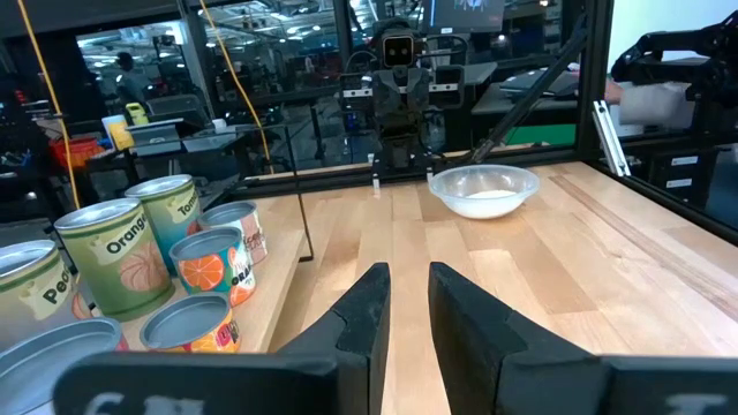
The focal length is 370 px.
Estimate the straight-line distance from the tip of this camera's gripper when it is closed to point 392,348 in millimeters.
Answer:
242

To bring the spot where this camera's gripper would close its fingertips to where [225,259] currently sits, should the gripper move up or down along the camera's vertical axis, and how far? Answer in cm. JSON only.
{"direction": "down", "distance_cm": 2.3}

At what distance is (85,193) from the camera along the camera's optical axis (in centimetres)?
231.6

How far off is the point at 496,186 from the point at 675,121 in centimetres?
47.6

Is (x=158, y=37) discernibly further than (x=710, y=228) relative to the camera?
Yes

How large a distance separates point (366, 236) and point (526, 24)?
11.398ft

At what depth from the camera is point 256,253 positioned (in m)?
0.419

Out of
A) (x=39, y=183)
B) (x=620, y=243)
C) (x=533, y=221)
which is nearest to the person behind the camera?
(x=620, y=243)

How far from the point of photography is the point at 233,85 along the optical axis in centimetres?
331.4

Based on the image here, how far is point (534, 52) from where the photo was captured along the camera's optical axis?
130.13 inches

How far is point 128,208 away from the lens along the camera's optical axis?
335mm

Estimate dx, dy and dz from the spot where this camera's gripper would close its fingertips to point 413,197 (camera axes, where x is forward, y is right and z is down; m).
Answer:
(0.554, 0.063, -0.044)

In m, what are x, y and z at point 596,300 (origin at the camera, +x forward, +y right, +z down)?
(0.351, 0.213, 0.084)

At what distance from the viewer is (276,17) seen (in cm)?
329.8

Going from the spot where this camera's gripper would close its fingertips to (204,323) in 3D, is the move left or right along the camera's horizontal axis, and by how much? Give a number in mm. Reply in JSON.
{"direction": "left", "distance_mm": 136}

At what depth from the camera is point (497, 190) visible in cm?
59.4

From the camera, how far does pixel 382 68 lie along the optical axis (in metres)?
0.571

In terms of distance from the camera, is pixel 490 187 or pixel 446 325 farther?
pixel 490 187

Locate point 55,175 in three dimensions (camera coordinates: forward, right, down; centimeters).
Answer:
(205.1, -175.7, -19.9)

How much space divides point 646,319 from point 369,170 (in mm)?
562

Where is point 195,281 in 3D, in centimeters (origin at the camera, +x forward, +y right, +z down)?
(32.1, -15.3, 6.1)

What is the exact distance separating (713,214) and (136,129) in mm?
2318

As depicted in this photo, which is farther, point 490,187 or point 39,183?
point 39,183

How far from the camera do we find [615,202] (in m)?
0.543

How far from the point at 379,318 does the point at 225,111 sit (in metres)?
3.631

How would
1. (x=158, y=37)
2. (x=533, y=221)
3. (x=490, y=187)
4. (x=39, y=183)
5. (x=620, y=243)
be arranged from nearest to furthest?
(x=620, y=243), (x=533, y=221), (x=490, y=187), (x=39, y=183), (x=158, y=37)

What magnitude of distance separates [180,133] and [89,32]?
6.953ft
